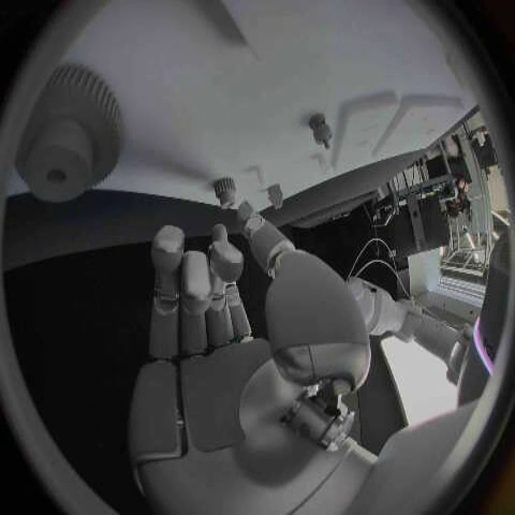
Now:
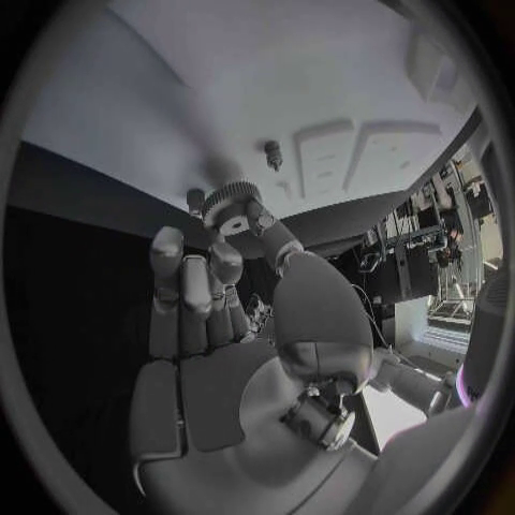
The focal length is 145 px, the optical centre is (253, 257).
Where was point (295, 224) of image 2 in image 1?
[320, 190]
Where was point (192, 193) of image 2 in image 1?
[221, 184]
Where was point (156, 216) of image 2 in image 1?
[175, 216]
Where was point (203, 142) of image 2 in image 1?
[242, 121]
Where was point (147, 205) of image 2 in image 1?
[166, 208]
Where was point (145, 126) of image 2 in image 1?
[165, 111]
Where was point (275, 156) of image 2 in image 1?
[326, 132]
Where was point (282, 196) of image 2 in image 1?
[313, 168]
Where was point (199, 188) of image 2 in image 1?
[228, 177]
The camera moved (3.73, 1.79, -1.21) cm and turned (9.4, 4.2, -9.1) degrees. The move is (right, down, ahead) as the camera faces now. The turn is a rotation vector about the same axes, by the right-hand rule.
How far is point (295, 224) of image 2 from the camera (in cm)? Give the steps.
In image 1: (320, 190)
Lens distortion: too large to triangulate
Depth by eye ≈ 34.5 cm
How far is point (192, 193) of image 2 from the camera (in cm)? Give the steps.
In image 1: (221, 184)
Lens distortion: too large to triangulate
Depth by eye ≈ 14.9 cm
